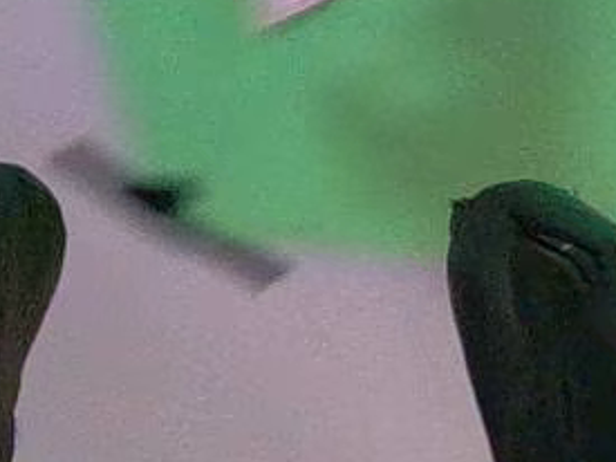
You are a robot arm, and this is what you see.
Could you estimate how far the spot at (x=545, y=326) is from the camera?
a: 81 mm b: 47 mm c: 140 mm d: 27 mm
a

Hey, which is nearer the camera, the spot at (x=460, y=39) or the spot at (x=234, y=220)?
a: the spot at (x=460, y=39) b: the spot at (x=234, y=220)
a

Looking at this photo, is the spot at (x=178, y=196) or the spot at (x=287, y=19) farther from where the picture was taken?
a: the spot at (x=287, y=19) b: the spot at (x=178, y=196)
b

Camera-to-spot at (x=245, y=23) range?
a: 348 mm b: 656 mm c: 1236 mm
a

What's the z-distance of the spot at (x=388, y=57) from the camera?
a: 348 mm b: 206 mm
a

